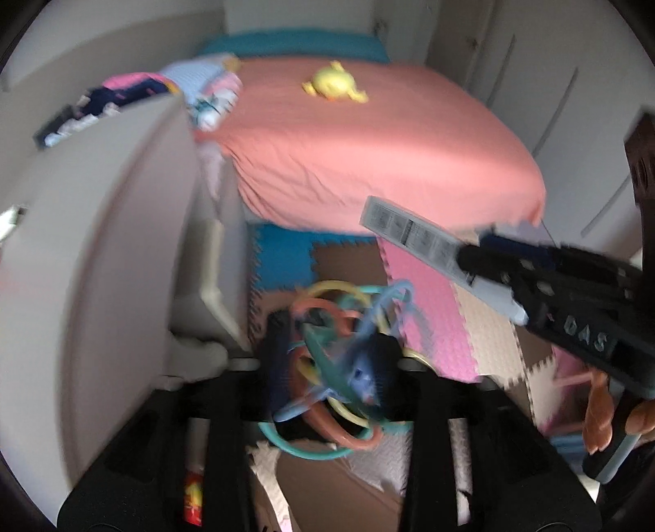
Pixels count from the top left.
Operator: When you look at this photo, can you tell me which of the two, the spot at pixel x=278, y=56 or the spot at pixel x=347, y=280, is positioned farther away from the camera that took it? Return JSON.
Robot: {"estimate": "spot at pixel x=278, y=56"}
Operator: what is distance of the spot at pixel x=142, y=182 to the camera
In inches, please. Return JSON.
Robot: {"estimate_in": 8.5}
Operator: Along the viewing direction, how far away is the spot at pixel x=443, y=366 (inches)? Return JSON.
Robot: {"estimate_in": 31.5}
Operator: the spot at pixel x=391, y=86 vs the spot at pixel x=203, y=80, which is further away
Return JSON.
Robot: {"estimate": "spot at pixel x=391, y=86"}
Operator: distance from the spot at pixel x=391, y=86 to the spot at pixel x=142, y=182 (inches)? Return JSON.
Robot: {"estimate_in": 52.7}
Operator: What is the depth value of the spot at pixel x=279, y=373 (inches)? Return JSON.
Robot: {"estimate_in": 3.1}
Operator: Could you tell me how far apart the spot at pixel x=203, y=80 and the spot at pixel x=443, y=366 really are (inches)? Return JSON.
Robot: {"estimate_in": 54.6}
